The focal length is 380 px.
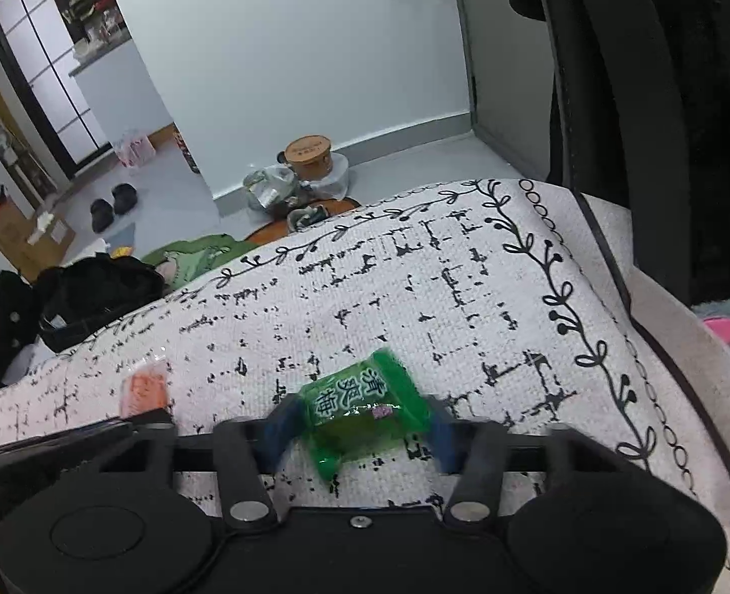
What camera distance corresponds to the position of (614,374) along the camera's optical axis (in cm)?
12.8

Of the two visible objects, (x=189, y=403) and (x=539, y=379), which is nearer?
(x=539, y=379)

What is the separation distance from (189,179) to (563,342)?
1.637 metres

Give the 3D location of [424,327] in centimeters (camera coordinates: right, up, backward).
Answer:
(2.9, -1.5, -18.2)

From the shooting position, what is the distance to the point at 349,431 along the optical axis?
0.127 metres

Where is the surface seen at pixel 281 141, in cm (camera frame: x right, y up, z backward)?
(-26.1, 49.4, -110.2)

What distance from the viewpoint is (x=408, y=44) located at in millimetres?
949

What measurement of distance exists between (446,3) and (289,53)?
0.496 meters

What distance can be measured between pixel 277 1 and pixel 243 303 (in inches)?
38.98

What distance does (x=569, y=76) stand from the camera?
0.188 metres

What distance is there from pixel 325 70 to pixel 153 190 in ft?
3.381

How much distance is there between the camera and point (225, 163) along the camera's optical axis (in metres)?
1.107

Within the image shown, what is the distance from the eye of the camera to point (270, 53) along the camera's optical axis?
88.6 cm

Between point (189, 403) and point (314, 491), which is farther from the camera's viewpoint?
point (189, 403)

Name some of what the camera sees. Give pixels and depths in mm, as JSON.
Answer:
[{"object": "green candy packet", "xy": [363, 409], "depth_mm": 125}]

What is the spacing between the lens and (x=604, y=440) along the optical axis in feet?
0.386

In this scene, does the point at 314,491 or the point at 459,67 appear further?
the point at 459,67

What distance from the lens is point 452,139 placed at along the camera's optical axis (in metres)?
1.193
